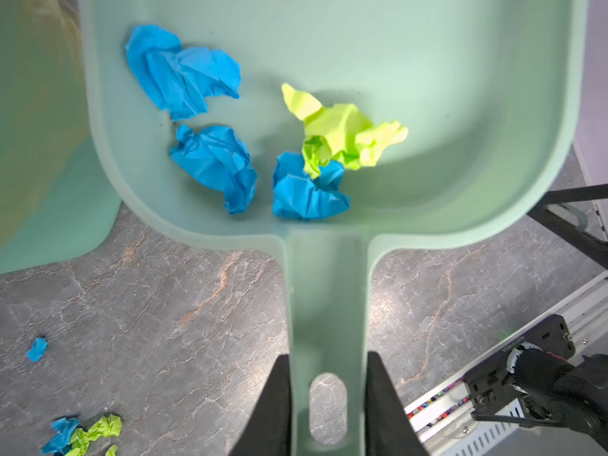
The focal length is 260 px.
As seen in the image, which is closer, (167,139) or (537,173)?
(537,173)

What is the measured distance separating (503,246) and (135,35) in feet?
1.603

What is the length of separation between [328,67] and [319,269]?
2.84 inches

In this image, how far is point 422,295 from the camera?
372 mm

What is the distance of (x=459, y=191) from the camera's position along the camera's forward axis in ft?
0.308

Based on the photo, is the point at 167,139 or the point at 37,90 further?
the point at 37,90

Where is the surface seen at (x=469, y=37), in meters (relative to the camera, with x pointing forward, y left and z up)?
(0.086, -0.059, 0.063)

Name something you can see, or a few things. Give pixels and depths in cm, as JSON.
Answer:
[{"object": "dustpan", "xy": [426, 99], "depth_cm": 9.5}]

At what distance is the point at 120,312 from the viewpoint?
1.077ft

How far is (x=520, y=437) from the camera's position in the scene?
390 mm

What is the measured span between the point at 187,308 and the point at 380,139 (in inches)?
12.68

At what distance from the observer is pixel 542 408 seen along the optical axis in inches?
12.78

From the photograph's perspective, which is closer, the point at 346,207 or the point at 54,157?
the point at 346,207

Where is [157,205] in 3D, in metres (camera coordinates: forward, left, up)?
(0.087, 0.047, 0.007)

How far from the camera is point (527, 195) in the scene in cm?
6.9

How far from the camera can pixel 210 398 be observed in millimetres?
339

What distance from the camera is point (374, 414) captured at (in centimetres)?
6.8

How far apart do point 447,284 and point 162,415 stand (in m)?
0.418
